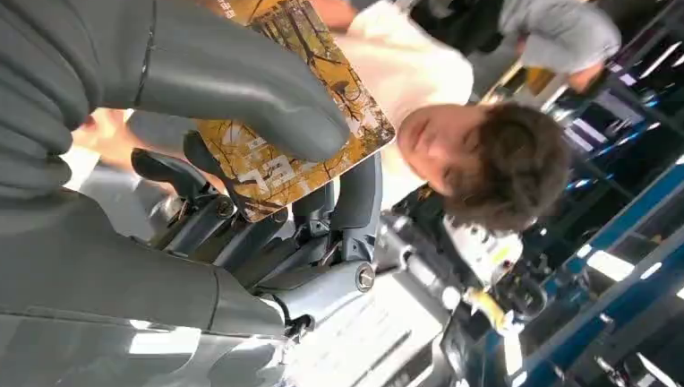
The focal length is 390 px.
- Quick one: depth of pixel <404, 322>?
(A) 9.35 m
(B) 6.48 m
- (B)
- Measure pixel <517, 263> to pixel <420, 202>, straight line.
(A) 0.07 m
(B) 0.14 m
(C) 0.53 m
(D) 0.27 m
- (C)
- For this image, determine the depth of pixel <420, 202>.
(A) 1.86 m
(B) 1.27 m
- (A)
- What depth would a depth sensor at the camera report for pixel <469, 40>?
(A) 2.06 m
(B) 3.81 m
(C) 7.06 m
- (A)
